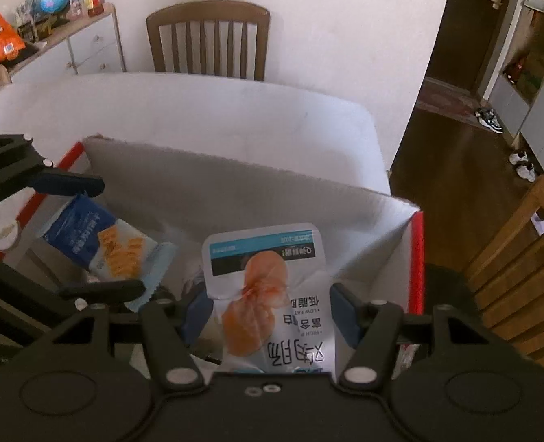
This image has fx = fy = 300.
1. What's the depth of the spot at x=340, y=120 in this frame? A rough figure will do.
It's 0.44 meters away.
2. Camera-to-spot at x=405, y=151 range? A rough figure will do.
The camera is 1.65 meters from the spot at x=405, y=151.
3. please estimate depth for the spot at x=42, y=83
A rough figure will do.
Close to 0.54 meters.
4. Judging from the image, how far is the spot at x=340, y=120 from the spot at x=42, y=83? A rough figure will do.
Around 0.72 meters, point to point.
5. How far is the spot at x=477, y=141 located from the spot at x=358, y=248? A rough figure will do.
approx 2.24 meters
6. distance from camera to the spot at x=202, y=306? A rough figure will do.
Somewhere near 0.12 meters.
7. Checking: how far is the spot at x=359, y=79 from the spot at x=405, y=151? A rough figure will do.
My estimate is 0.76 meters.
